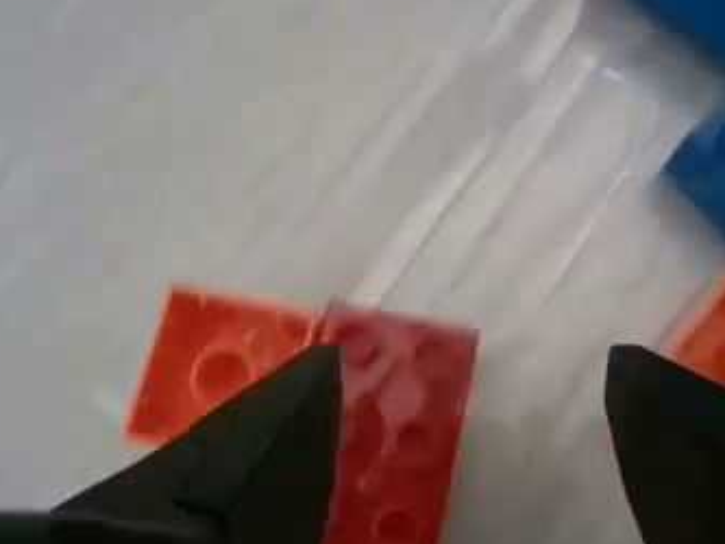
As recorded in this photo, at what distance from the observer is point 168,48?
0.631 feet

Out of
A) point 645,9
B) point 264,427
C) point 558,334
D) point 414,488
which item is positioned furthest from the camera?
point 645,9

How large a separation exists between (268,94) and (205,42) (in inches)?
0.98

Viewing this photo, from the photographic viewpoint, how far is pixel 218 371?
5.55 inches

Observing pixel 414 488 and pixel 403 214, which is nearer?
pixel 414 488

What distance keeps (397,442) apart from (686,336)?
0.195 ft

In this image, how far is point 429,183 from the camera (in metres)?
0.174

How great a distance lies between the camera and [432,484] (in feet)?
0.433

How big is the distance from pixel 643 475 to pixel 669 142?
108 mm

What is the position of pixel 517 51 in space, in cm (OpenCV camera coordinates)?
(4.1, -5.8, 18.3)

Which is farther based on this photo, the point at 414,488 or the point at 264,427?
the point at 414,488

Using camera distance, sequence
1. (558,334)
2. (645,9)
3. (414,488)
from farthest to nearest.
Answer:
1. (645,9)
2. (558,334)
3. (414,488)

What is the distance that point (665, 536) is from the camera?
0.278 feet

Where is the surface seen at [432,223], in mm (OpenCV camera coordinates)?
(17, -12, 171)

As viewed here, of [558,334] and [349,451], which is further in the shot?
[558,334]

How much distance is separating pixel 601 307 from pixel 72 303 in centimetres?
12.7

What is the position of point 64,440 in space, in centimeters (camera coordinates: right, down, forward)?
(-6.9, 3.9, 16.5)

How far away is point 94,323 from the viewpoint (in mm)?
172

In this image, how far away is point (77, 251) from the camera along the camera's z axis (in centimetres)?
17.8

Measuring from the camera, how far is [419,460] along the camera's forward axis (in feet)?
0.437

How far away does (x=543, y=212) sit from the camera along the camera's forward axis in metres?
0.170

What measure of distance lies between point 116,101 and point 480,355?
0.116m

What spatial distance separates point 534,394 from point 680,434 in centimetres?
7.9
